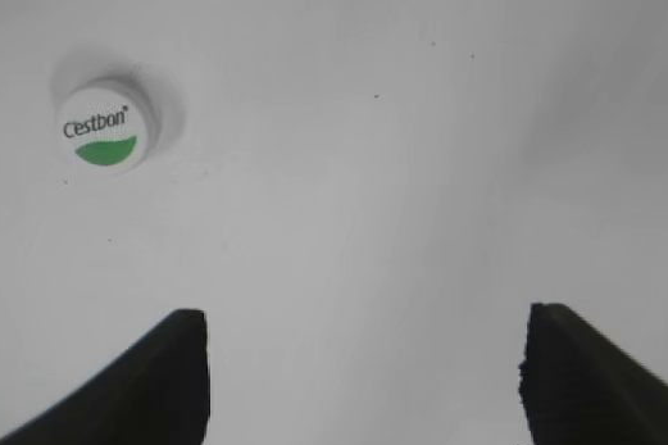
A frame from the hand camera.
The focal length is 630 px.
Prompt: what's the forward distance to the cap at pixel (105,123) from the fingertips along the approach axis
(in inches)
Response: 4.3 in

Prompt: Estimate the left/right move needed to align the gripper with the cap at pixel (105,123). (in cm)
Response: left: 8.6 cm

